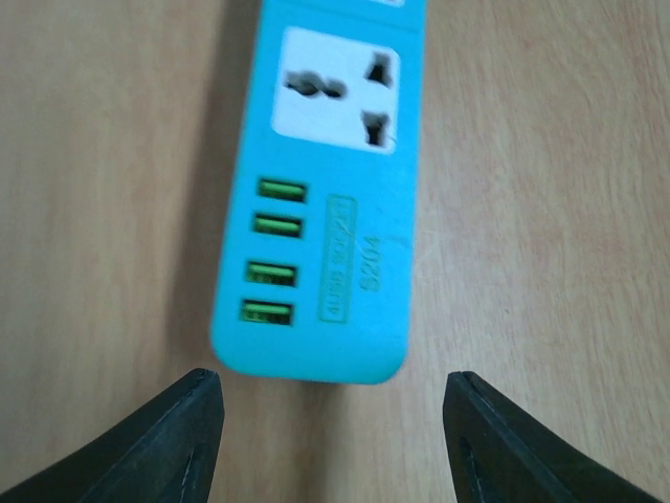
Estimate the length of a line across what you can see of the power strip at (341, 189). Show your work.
True size ~ 4.5 cm
Endpoints: (233, 183), (413, 193)
Size in pixels = sqrt((413 - 233)**2 + (193 - 183)**2) = 180 px
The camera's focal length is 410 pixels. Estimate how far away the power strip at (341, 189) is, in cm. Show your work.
Distance = focal length * true size / size in pixels = 410 * 4.5 / 180 = 10.2 cm
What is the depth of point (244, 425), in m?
0.120
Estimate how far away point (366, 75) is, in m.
0.113
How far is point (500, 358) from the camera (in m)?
0.140
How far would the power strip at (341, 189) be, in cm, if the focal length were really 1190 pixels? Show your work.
Distance = focal length * true size / size in pixels = 1190 * 4.5 / 180 = 29.8 cm
